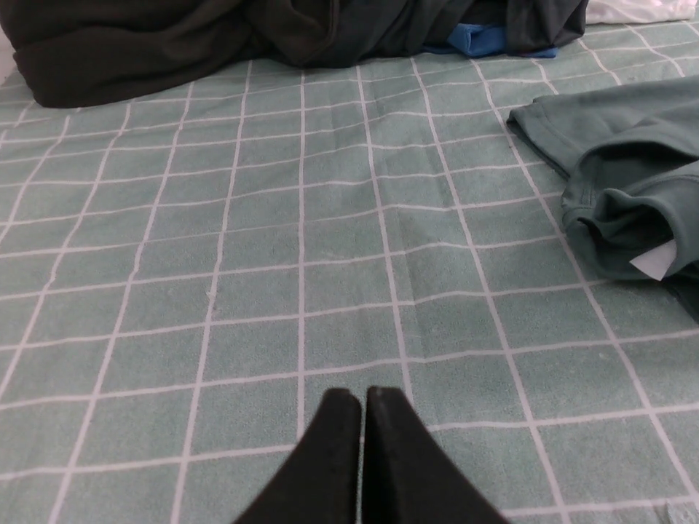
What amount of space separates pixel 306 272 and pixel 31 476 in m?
0.16

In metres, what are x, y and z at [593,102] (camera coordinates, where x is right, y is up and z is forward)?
(0.171, 0.112, 0.464)

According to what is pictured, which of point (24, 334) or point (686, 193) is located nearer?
point (686, 193)

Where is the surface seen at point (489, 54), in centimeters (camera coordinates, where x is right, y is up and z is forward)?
(11.9, 17.6, 56.3)

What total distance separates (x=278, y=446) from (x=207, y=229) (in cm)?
17.3

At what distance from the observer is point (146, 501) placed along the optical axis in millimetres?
259

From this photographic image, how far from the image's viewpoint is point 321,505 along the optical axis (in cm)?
7.7

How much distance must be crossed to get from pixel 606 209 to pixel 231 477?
20.3 centimetres

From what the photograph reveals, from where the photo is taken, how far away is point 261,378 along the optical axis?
11.97 inches

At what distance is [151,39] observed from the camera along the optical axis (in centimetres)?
54.8

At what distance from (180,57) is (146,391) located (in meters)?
0.35

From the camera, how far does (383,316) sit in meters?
0.33

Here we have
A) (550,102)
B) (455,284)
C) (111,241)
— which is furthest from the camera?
(550,102)

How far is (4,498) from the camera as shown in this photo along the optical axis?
267 millimetres

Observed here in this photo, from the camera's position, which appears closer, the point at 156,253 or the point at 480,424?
the point at 480,424

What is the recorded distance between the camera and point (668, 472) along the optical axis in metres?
0.25

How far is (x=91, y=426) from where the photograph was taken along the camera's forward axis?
0.958 feet

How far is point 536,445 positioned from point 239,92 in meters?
0.40

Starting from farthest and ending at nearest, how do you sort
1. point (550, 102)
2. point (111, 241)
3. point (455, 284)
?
point (550, 102) > point (111, 241) > point (455, 284)

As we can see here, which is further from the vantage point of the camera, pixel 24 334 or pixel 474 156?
pixel 474 156

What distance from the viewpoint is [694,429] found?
261mm

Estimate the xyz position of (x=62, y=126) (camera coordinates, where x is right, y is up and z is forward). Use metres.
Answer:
(-0.233, 0.110, 0.537)

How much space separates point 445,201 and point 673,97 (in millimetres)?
193
